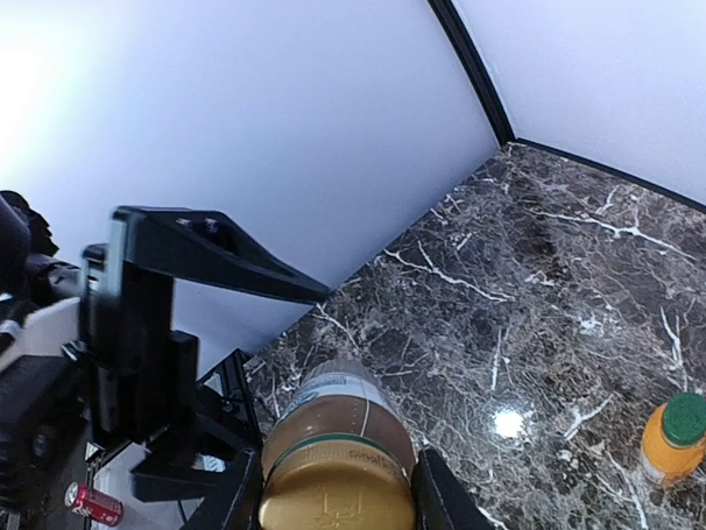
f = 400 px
How far does the spot at (641, 437) lie from the point of view of this shot?
A: 30 cm
B: 47 cm
C: 73 cm
D: 20 cm
Answer: A
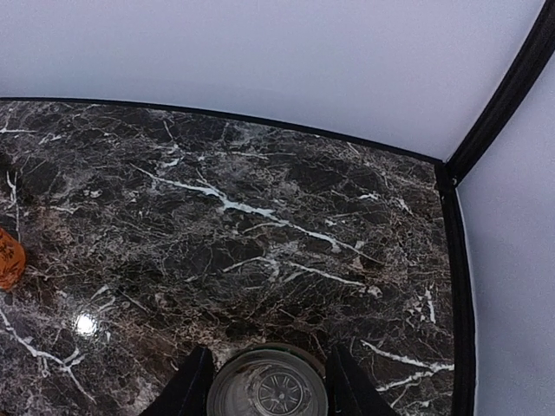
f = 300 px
How far does the spot at (225, 300) lie from the point of view of this shot?
A: 55 cm
B: 28 cm
Answer: B
